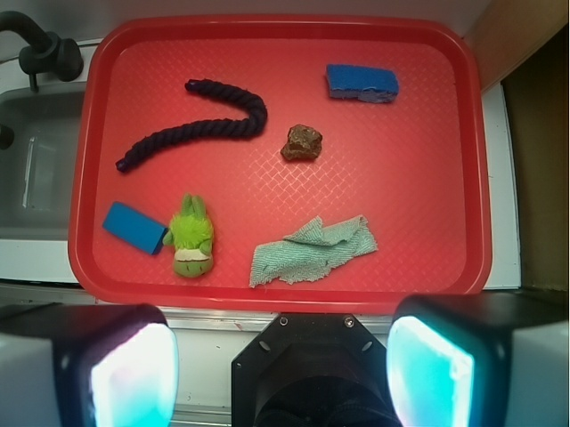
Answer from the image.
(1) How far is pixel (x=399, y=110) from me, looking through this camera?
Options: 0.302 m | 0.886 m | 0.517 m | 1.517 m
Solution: 0.302 m
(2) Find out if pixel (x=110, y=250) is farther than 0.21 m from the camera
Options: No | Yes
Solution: Yes
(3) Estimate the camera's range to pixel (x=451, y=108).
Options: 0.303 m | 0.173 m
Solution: 0.303 m
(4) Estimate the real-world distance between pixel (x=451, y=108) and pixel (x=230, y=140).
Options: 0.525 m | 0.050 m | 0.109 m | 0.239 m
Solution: 0.239 m
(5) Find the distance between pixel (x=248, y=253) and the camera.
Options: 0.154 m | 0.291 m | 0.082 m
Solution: 0.291 m
